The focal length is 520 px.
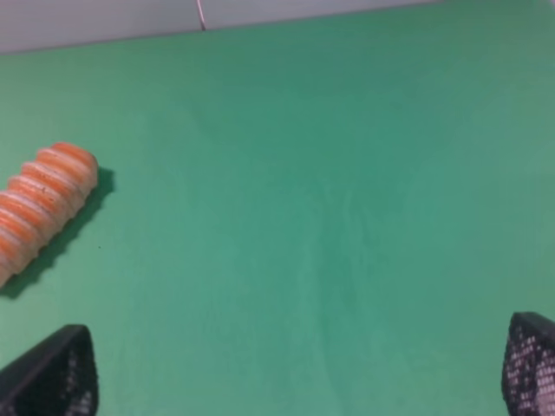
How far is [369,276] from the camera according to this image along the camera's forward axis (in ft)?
1.304

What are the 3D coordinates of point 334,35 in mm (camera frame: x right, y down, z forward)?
(68, -203, 607)

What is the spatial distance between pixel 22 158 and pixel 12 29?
0.617 feet

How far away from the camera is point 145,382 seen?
36.1cm

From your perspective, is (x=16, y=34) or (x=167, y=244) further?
(x=16, y=34)

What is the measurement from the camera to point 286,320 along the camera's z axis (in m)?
0.381

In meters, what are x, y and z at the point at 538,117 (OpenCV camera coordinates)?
(0.244, -0.087, 0.490)

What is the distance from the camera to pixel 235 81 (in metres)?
0.570

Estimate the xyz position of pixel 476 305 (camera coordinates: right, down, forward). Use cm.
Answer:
(14.3, 6.7, 37.5)

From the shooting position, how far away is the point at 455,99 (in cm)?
51.8

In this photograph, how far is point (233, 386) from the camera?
0.354 meters

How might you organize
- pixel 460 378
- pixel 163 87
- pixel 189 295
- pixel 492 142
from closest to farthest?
1. pixel 460 378
2. pixel 189 295
3. pixel 492 142
4. pixel 163 87

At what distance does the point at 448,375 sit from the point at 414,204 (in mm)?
146

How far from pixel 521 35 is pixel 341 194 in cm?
30.0

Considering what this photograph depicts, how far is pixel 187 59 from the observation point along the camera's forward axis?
60.3 centimetres

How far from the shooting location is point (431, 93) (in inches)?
20.74

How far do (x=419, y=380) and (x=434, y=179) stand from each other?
7.11 inches

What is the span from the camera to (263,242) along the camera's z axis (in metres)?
0.428

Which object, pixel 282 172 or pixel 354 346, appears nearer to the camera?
pixel 354 346

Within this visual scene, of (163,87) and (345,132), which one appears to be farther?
(163,87)

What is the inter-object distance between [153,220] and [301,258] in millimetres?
136

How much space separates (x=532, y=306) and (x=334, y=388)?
15.2 centimetres

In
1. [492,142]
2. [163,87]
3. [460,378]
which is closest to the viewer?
[460,378]
